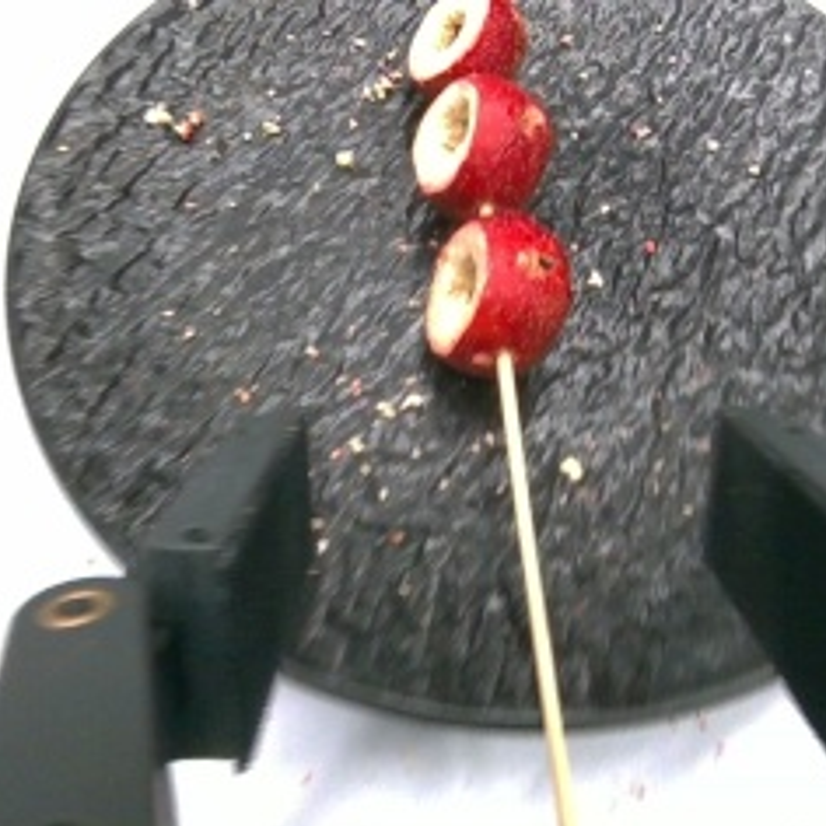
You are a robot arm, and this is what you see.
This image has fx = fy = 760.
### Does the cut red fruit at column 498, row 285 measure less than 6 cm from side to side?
yep

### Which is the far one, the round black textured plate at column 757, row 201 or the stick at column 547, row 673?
the round black textured plate

